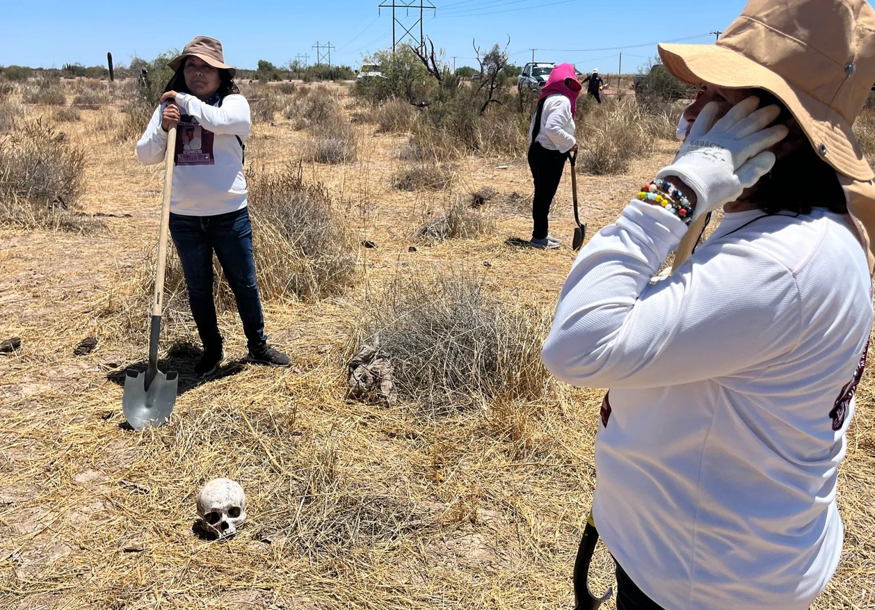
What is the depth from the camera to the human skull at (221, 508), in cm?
274.6
